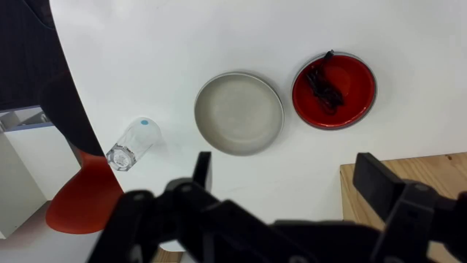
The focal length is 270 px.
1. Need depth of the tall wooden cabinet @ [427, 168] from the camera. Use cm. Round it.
64 centimeters
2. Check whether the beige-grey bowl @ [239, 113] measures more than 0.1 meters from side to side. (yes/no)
Yes
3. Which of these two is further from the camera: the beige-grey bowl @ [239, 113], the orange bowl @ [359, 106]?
The beige-grey bowl
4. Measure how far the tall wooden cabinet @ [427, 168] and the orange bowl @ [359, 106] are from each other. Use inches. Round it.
10 inches
